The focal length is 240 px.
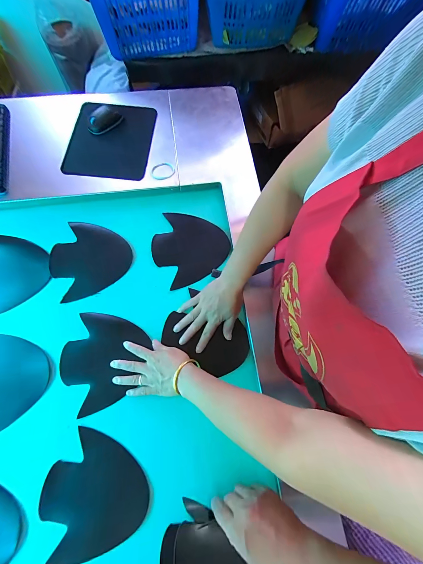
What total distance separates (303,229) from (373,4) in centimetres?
120.9

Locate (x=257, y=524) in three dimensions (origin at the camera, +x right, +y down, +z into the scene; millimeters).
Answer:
(63, 333, 331)

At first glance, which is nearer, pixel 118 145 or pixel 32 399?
pixel 32 399

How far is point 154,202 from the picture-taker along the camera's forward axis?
25.44 inches

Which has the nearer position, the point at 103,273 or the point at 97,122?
the point at 103,273

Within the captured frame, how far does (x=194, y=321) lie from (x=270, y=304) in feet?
0.687

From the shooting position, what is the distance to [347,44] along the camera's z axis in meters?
0.964

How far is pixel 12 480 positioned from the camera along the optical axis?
438 mm

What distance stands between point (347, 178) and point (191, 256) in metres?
0.422

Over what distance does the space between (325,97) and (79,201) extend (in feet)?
3.968

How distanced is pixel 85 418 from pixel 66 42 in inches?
64.18

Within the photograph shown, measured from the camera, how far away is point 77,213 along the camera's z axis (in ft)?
1.980

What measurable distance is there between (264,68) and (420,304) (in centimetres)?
125.5

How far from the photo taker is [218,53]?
972mm

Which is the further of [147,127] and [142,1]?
[142,1]

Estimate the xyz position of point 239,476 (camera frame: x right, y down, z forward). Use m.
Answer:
(0.046, 0.327, 0.406)

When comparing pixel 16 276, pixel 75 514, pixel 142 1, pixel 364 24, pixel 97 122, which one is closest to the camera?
pixel 75 514

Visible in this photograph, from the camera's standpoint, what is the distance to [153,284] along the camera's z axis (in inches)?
21.82

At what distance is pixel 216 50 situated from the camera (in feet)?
3.195

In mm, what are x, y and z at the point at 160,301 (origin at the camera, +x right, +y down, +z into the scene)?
(-116, 43, 542)

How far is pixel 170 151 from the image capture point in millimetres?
742

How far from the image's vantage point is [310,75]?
1.053 meters

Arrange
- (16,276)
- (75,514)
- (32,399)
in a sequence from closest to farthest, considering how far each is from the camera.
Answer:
(75,514) < (32,399) < (16,276)
